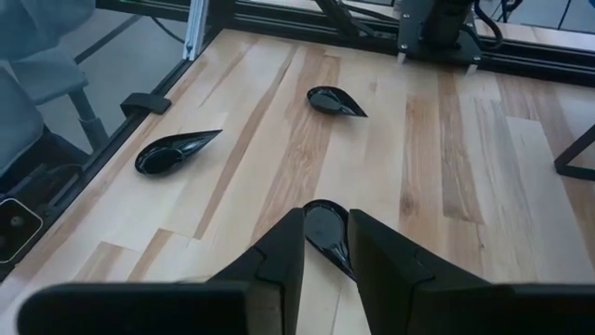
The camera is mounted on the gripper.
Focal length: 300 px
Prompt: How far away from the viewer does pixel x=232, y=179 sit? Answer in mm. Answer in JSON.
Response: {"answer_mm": 323}

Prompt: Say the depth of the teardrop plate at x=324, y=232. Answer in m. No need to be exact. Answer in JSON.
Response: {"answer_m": 0.28}

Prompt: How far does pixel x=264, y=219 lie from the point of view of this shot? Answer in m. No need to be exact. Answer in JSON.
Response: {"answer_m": 0.29}

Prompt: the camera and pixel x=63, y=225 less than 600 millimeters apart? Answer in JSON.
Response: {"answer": true}

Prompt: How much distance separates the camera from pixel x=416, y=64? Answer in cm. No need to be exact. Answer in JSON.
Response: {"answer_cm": 47}

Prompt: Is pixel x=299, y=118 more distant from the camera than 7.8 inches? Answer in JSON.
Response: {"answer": true}

